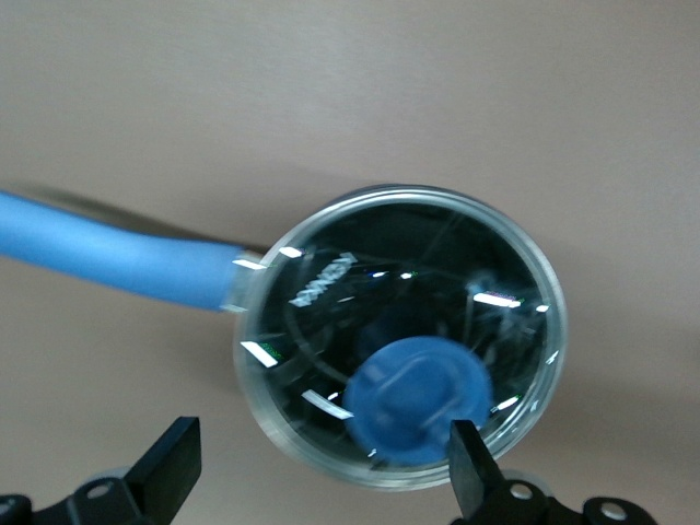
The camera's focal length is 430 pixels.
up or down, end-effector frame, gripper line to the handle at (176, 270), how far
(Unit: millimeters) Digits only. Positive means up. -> 56
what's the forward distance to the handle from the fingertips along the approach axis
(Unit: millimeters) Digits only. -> 56
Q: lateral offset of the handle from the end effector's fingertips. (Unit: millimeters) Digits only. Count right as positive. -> -80
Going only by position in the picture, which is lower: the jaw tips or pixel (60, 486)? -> pixel (60, 486)
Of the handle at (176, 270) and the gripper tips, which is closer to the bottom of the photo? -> the gripper tips
